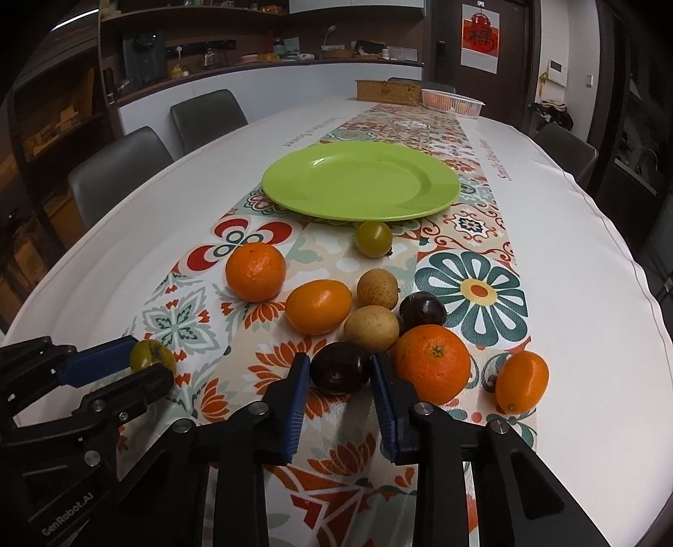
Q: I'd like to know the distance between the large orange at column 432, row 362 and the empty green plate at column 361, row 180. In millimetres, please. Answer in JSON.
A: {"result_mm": 235}
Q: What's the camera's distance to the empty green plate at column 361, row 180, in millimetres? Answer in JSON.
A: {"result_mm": 280}
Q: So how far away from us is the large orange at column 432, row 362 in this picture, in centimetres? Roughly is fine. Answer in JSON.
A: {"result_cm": 11}
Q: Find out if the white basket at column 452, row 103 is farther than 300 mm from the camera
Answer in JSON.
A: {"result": true}
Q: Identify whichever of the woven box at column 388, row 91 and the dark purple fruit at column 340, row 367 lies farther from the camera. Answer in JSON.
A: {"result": "woven box"}
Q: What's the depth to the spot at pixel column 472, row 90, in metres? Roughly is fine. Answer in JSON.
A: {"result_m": 1.55}
